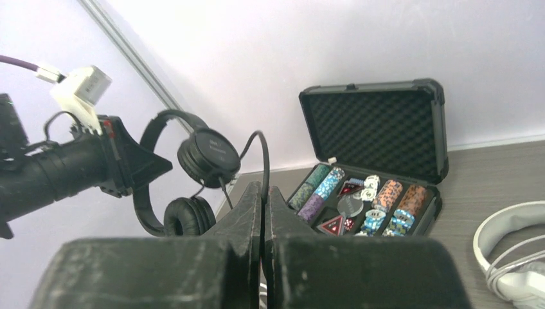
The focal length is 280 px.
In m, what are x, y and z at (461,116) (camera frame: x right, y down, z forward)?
(0.438, -0.094, 0.628)

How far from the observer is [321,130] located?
2.480 feet

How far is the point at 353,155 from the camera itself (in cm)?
71.1

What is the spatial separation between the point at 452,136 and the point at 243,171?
27.26 inches

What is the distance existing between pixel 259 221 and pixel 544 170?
680 millimetres

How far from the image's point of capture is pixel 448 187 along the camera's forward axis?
1.962ft

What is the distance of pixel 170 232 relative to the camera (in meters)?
0.315

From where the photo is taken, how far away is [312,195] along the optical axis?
2.289ft

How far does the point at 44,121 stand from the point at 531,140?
1099 mm

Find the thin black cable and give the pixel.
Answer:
[265,154]

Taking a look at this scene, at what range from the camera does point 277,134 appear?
0.886 metres

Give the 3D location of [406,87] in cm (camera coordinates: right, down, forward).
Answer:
(24.9, -12.8, 50.0)

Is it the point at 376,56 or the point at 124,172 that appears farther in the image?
the point at 376,56

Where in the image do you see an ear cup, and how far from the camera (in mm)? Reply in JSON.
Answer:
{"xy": [209, 158], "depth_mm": 299}

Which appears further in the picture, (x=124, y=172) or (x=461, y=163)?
(x=461, y=163)

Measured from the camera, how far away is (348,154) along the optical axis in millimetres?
723

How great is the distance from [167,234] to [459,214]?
1.781ft

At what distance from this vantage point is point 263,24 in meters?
0.660

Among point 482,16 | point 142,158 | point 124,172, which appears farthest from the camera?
point 482,16
